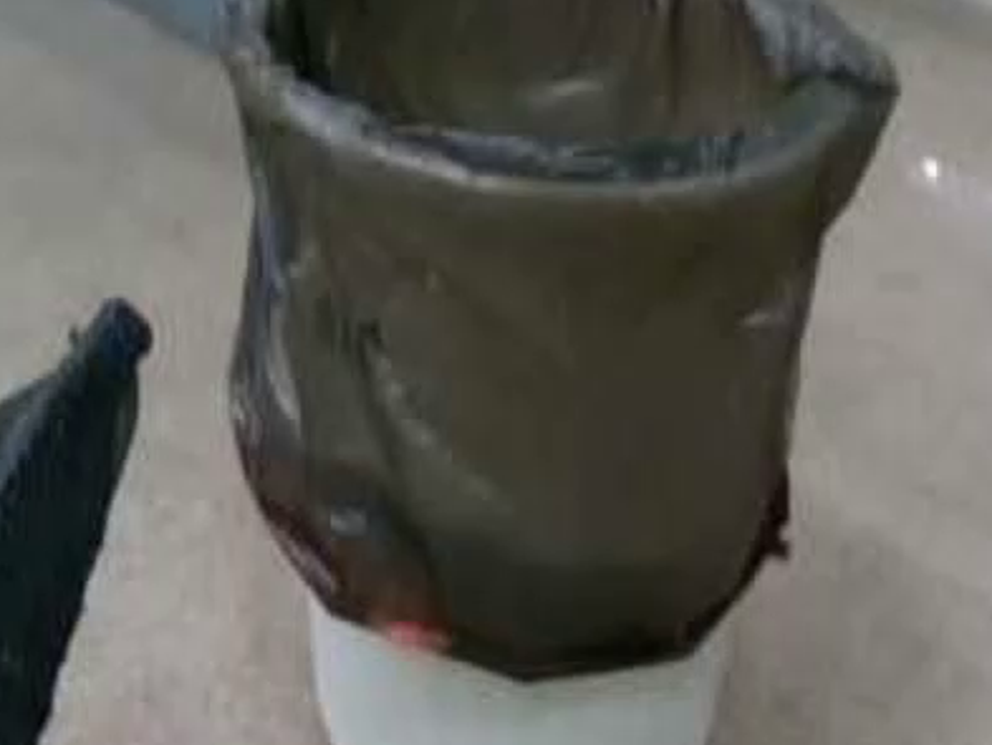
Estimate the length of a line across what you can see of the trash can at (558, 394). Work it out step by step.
True size ≈ 22.2 cm
Opposite edges: (236, 352), (791, 426)
Size in pixels = √((791 − 236)² + (426 − 352)²) = 560 px
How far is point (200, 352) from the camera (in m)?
0.815
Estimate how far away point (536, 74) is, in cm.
61.3
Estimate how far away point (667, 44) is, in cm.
59.6
